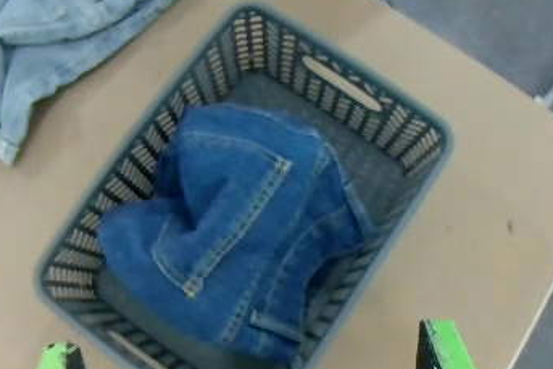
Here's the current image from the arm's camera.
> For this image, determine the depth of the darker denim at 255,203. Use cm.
42.1 cm
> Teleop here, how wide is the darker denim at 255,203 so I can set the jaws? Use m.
0.164 m
